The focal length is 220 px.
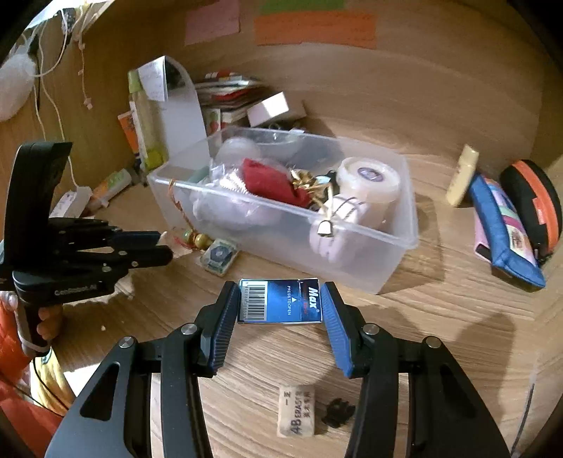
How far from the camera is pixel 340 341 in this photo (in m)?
0.07

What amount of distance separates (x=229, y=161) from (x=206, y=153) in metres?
0.04

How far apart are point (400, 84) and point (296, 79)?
174mm

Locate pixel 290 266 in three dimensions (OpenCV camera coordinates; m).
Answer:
(0.012, 0.031, 0.206)

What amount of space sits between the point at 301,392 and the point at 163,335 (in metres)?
0.12

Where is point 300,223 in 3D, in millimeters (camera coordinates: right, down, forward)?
(16, -8, 157)

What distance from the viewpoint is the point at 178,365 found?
54 millimetres

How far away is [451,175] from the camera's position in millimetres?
277

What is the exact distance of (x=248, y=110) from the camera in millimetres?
307

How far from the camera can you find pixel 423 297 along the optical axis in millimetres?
169

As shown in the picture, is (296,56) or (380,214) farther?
(296,56)

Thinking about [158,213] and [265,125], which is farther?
[265,125]

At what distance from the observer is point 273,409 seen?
0.378 ft

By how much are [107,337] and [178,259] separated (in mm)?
120

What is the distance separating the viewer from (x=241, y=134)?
30.0cm

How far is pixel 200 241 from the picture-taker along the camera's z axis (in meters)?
0.22

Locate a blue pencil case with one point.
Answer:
[503,229]

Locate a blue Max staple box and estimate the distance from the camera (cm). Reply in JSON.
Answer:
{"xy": [278, 308], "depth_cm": 11.3}

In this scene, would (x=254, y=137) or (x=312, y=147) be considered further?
(x=254, y=137)

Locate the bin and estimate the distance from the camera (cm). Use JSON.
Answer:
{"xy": [387, 261], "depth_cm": 14.5}

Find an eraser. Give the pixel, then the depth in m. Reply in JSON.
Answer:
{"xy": [296, 410], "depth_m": 0.106}
